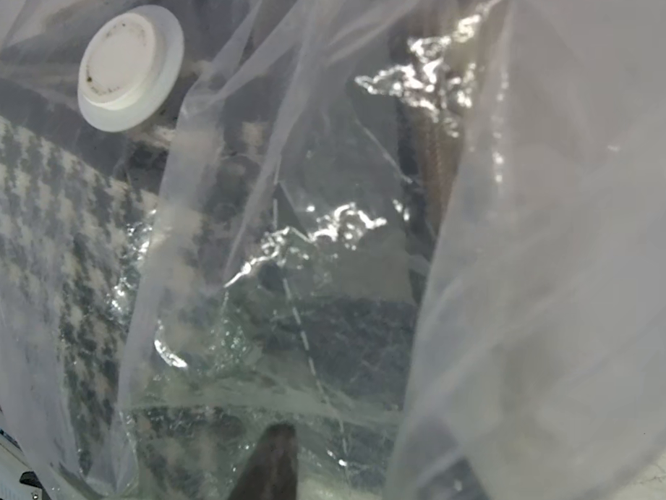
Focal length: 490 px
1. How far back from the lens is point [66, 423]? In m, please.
0.271 meters
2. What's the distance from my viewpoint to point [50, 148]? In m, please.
0.220 meters
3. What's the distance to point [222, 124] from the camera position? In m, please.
0.186 meters
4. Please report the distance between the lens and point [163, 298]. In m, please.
0.206 meters
